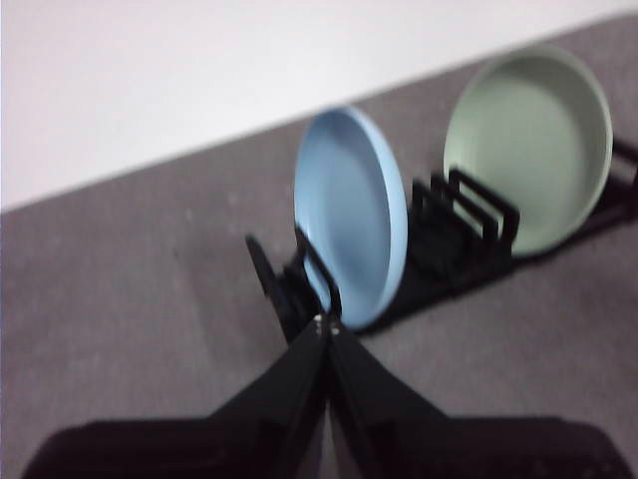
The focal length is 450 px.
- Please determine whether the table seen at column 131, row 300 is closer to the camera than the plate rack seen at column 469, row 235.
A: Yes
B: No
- B
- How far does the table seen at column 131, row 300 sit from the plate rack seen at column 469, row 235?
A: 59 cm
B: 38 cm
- B
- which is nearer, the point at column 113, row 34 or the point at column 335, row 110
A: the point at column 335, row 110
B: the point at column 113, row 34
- A
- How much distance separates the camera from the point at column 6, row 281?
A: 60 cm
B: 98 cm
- A
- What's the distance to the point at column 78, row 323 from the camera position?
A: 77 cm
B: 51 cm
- B
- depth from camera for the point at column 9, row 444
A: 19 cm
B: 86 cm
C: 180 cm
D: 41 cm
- D
